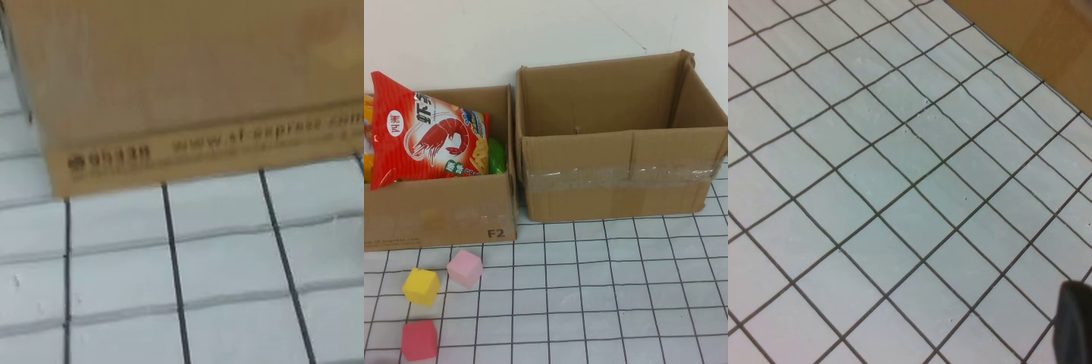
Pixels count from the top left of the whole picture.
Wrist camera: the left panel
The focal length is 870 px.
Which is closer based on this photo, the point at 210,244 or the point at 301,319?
the point at 301,319

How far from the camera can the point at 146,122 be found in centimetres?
41.9

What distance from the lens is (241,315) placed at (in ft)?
1.258

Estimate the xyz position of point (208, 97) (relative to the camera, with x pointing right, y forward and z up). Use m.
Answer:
(0.012, 0.413, 0.041)

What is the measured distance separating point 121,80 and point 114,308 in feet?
0.341

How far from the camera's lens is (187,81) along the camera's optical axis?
15.90 inches

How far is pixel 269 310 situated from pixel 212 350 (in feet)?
0.108

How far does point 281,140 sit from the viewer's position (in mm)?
441

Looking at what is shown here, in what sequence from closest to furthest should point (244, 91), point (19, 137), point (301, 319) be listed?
point (301, 319) → point (244, 91) → point (19, 137)

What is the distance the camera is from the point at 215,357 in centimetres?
36.8

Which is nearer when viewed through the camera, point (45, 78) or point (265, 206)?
point (45, 78)

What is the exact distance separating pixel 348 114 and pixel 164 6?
0.385 feet

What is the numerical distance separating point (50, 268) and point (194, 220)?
74 millimetres

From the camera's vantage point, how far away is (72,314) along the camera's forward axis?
39.2 cm

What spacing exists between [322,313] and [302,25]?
0.419 ft

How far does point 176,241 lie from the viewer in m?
0.422

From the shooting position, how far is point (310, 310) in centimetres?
38.3

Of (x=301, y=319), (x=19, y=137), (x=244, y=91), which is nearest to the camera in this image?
(x=301, y=319)

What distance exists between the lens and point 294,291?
392 millimetres

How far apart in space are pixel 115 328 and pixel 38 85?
11.4 cm

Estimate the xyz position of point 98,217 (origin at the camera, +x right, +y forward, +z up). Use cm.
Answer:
(-4.2, 43.9, -1.8)

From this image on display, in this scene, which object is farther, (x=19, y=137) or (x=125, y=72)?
(x=19, y=137)

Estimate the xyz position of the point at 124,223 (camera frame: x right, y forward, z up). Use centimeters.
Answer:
(-2.9, 43.4, -2.1)
